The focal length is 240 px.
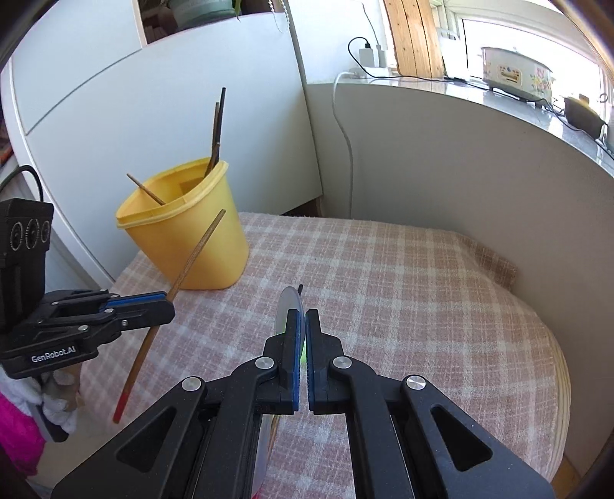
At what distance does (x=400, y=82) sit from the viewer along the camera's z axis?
1.077 feet

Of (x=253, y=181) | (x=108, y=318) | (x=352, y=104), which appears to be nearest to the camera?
(x=108, y=318)

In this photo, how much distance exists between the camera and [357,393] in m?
0.06

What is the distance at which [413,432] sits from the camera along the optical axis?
0.159 ft

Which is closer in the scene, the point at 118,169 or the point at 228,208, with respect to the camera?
the point at 228,208

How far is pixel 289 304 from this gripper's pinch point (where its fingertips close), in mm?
13

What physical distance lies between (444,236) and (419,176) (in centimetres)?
10.7

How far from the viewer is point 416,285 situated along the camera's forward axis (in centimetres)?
24.7

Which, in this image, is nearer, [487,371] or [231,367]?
[487,371]

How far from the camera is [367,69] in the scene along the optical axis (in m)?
0.42

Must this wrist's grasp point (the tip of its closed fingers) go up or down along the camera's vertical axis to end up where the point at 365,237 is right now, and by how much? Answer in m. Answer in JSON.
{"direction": "up", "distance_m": 0.060}

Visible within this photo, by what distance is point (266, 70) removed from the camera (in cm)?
38.9

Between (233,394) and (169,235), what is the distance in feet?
0.67

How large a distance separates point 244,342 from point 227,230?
12.9 cm

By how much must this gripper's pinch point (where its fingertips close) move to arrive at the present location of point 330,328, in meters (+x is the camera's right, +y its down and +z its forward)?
(0.027, 0.039, 0.103)

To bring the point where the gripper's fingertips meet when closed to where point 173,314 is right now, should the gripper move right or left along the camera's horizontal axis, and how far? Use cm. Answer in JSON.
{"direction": "left", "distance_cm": 9.3}

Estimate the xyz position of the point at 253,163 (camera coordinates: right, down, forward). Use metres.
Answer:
(-0.114, -0.211, 0.512)

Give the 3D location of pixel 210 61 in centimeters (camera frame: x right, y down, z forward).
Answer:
(-18.1, -38.0, 32.3)

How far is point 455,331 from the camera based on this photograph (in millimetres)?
193

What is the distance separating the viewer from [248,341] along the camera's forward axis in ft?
0.78

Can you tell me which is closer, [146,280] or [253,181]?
[146,280]

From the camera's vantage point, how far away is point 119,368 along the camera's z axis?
22.1cm

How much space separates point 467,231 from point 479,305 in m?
0.14

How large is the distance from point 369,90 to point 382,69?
256 mm

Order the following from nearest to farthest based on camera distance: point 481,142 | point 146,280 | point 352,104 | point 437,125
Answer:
point 481,142 < point 437,125 < point 146,280 < point 352,104

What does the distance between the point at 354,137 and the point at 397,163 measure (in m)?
0.11

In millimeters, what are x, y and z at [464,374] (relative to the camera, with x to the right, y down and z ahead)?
(149, 110, 159)
